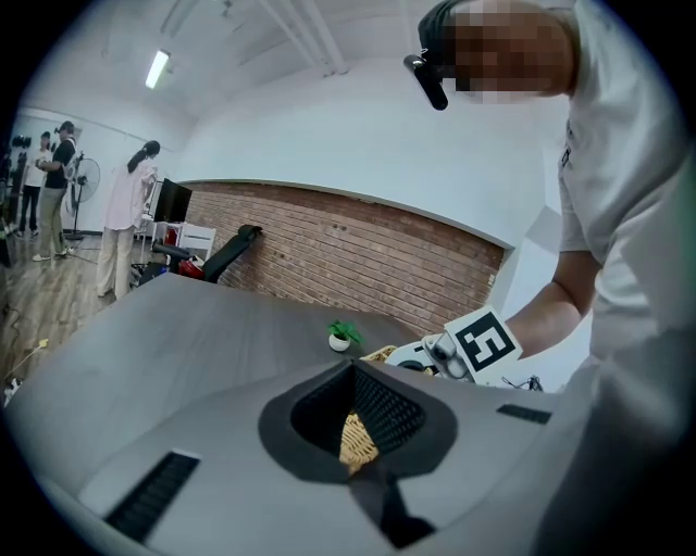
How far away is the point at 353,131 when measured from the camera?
943 millimetres

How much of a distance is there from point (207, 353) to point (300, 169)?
1.279 metres

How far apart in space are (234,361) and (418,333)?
3.301 feet

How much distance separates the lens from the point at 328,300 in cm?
117.7

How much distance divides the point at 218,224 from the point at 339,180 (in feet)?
5.386

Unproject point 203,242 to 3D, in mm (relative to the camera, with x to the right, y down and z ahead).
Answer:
(-1529, -375, 1367)

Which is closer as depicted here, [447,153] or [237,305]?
[237,305]

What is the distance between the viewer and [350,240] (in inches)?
43.81

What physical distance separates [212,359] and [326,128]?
1.539 metres

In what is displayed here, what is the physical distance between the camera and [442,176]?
0.790 m

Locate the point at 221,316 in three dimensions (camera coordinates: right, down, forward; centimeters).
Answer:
(-38.2, 11.4, 40.8)

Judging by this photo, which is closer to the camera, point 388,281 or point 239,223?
point 388,281

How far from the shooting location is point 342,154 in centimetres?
97.7

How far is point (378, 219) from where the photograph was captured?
1048 millimetres

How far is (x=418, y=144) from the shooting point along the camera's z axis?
2.680 ft

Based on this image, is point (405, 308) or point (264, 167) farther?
point (264, 167)

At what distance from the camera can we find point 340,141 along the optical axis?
3.202 feet

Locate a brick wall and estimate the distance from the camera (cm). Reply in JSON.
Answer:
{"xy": [359, 256], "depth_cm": 109.9}
